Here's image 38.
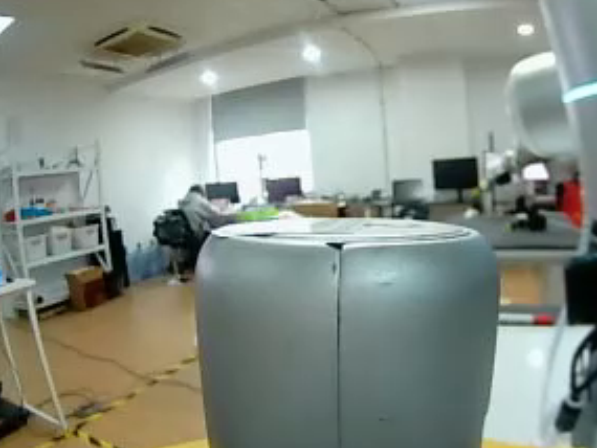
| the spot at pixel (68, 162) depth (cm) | 455 |
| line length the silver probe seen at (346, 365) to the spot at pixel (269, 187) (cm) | 529 |
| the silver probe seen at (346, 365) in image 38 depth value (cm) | 6 |
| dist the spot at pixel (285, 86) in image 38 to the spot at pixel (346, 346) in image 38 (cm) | 553 |
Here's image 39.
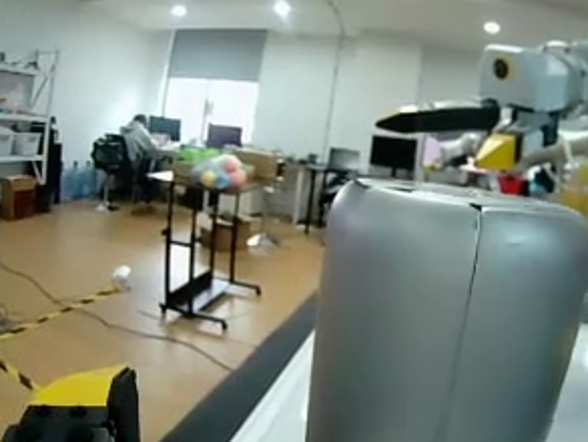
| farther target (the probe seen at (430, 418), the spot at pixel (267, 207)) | spot at pixel (267, 207) |
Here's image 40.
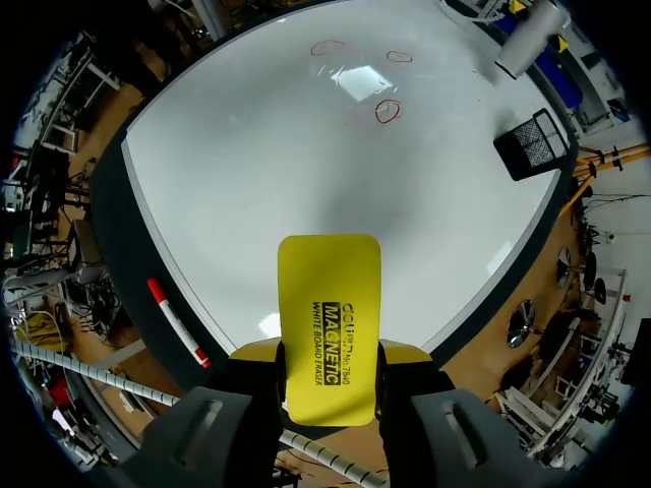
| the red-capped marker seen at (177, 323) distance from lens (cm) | 22 |
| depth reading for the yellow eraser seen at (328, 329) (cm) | 9 |
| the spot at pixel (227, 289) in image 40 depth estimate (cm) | 22 |
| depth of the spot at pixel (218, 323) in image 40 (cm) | 22 |
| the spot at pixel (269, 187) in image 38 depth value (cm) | 532 |
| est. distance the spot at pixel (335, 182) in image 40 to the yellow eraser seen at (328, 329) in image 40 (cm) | 17 |
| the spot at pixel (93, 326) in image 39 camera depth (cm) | 196 |
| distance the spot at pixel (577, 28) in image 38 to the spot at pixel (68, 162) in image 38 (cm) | 521 |
